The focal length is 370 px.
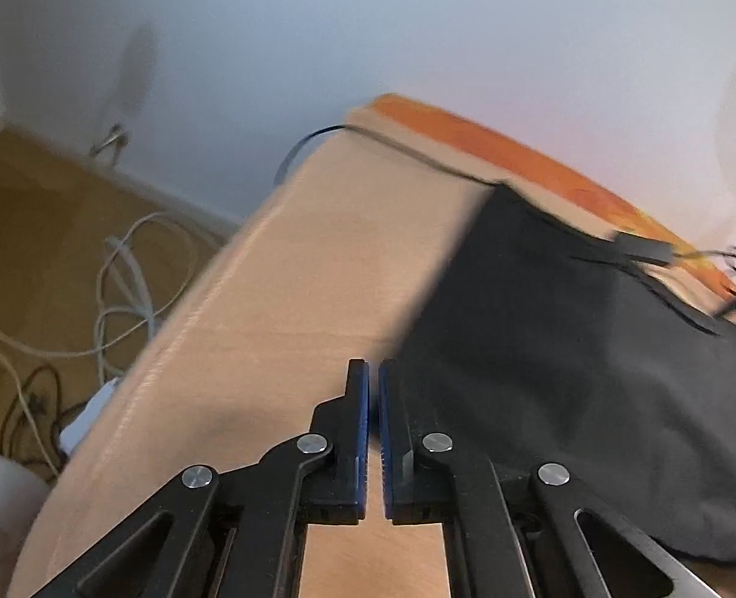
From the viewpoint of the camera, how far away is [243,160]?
489 millimetres

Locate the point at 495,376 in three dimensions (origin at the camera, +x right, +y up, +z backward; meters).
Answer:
(0.058, -0.036, -0.161)

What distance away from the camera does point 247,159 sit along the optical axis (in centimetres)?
48.6

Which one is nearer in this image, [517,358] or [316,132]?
[517,358]

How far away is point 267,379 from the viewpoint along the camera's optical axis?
0.15 meters

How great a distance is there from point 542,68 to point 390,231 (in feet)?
0.79

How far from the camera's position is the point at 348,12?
0.966 ft

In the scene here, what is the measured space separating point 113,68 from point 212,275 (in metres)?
0.55

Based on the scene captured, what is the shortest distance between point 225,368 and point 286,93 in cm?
36.8

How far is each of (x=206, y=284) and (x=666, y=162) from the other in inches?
16.95

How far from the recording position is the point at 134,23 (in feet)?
1.13

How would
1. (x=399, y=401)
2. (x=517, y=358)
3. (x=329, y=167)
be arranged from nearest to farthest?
(x=399, y=401)
(x=517, y=358)
(x=329, y=167)

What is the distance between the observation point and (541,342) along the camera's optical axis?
0.576 feet

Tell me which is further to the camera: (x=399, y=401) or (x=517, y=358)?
(x=517, y=358)

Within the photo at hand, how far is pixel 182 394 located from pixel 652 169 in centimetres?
44.5

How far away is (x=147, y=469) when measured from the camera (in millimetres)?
113

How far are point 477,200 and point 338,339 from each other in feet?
0.50

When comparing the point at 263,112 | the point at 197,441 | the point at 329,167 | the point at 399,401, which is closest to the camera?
the point at 399,401

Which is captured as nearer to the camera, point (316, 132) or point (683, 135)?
point (683, 135)

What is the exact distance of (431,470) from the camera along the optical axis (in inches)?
2.82

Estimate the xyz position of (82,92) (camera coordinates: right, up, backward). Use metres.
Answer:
(-0.545, 0.375, -0.465)

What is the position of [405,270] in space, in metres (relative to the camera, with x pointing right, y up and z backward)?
(0.020, 0.015, -0.198)

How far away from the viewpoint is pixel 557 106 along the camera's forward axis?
296 millimetres
